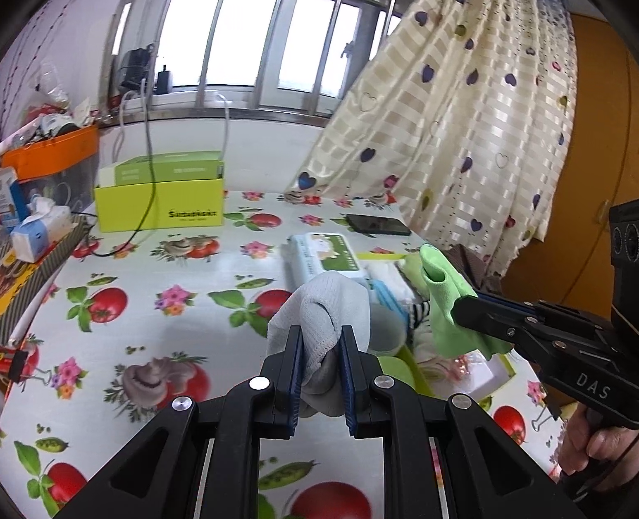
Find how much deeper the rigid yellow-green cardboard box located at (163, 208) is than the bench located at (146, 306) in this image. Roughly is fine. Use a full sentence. Measured from the camera, the rigid yellow-green cardboard box located at (163, 208) sits behind the bench located at (146, 306) by 13 cm.
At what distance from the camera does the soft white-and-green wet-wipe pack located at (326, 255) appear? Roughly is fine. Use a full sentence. The range from the camera to the soft white-and-green wet-wipe pack located at (326, 255) is 33 cm.
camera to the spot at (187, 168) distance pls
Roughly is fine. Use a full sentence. The estimated depth of the spot at (187, 168) from the camera is 39 cm.
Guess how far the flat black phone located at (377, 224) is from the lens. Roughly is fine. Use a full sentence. The picture puts the flat black phone located at (377, 224) at a depth of 61 cm.
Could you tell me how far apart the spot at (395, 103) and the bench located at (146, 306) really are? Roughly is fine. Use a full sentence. The distance separating the spot at (395, 103) and the bench located at (146, 306) is roughly 63 cm.
